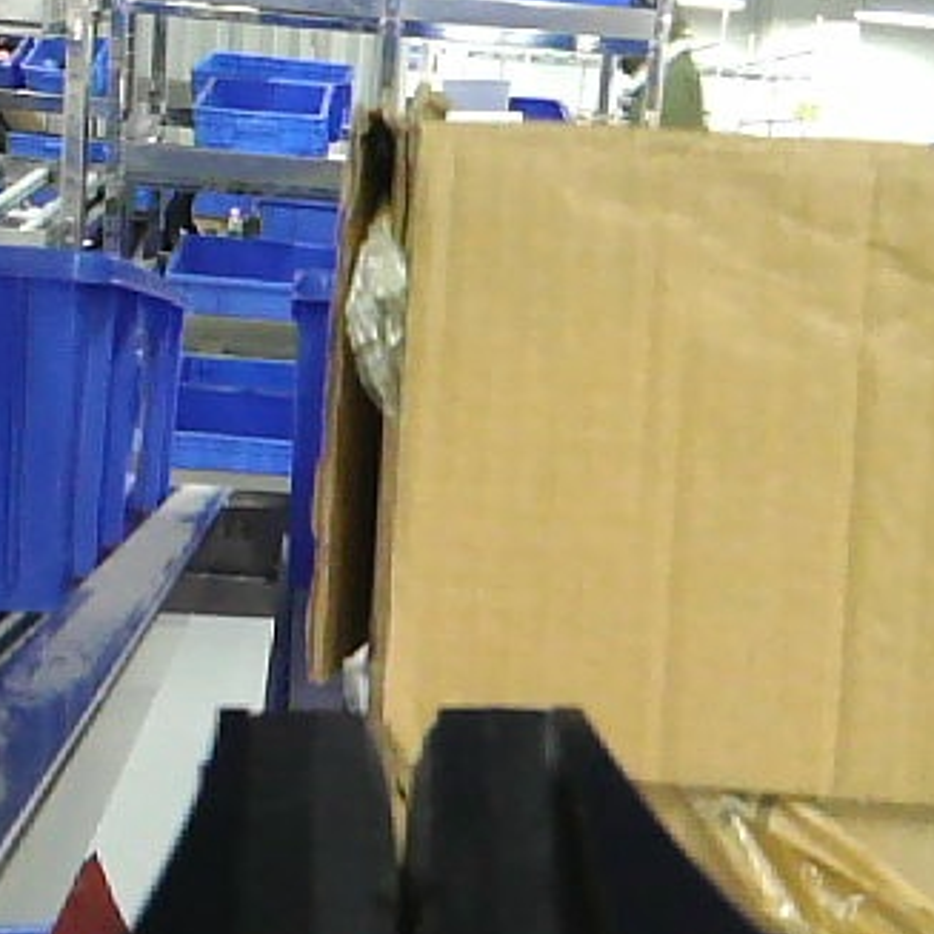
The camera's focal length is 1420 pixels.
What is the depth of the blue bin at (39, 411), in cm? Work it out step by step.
True size ≈ 16.2 cm
Edge pixels: (26, 610), (50, 251)
Apparent size = √((50 − 26)² + (610 − 251)²) = 360 px
Depth = focal length × true size ÷ apparent size = 1420 × 16.2 ÷ 360 = 63.9 cm
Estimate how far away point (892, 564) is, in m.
0.325
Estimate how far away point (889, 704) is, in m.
0.325
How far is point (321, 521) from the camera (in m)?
0.355
